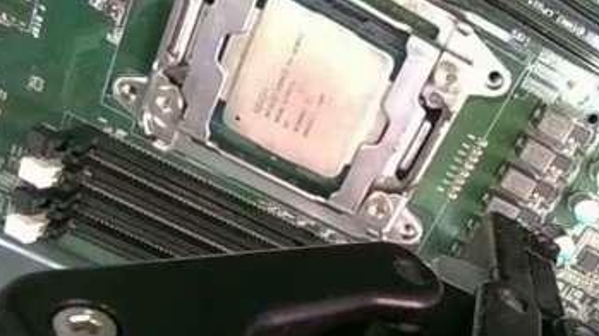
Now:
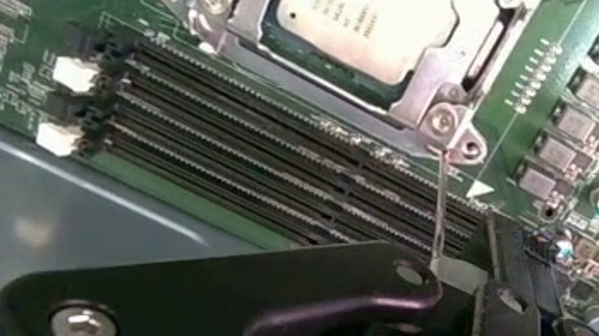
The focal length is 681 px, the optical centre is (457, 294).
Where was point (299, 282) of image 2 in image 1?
on the gripper
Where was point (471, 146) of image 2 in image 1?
[408, 227]
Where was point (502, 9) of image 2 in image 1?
[429, 110]
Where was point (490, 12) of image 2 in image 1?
[418, 113]
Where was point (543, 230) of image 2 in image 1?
hidden
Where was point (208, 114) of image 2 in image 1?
[164, 201]
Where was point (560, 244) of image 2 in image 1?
hidden
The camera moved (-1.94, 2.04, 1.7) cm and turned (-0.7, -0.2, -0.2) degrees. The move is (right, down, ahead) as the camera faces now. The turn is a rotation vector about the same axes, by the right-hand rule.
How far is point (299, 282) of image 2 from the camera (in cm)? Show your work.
Same point in image 1: it moves with the camera, so can't triangulate
Estimated depth ≈ 9.7 cm
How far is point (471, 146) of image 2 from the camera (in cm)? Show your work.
Same point in image 1: (408, 227)
Lens distortion: small
Without the rotation = (408, 227) rotated by (0.7, 0.2, 0.2) degrees = (411, 218)
Disparity in y = 218 − 146 = 72 px
Pixels from centre = 218 − 294 = -76 px
Depth = (focal length × move down − pixels from centre × move ahead) / disparity = (681 × 2.04 − (-76) × 1.7) / 72 = (1389.24 − (-129.2)) / 72 = 1518.44 / 72 = 21.1 cm
